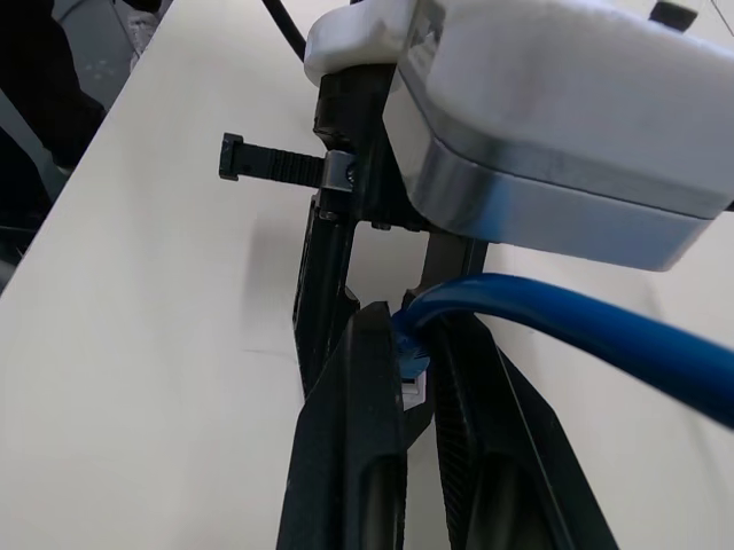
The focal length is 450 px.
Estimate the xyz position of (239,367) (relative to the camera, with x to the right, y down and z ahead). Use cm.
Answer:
(-4.0, 3.0, 14.9)

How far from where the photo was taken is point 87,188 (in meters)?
0.172

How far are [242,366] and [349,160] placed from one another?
0.079 meters

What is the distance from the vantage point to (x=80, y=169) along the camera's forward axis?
0.176m

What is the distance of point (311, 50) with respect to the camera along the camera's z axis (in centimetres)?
10.8

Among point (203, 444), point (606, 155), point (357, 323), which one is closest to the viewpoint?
point (606, 155)

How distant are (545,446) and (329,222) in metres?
0.070

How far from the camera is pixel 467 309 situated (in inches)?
2.69

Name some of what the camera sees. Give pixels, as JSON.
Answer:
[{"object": "blue cable", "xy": [575, 327]}]

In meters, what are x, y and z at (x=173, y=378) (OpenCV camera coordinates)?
(-0.060, 0.033, 0.144)

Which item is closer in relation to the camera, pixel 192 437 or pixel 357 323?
pixel 357 323

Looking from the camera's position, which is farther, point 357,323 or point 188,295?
point 188,295

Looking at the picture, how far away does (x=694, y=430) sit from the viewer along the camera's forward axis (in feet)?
0.545

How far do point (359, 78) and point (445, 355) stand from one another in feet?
0.211

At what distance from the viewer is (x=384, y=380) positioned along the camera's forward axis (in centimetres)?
6.8

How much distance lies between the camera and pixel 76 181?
17.3cm

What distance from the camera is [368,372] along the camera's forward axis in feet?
0.226

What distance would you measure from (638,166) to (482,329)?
3.5cm
